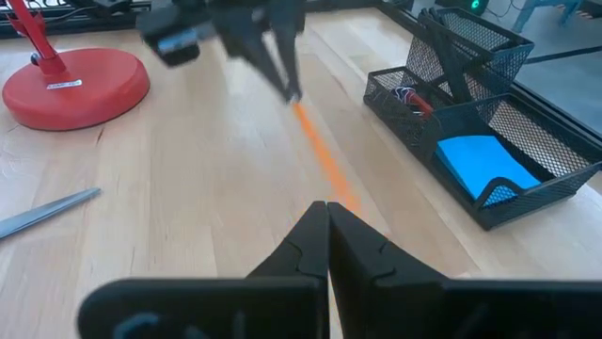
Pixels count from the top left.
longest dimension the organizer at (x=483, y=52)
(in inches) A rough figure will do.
4 in.

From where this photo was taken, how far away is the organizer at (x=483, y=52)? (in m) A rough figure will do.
0.28 m.

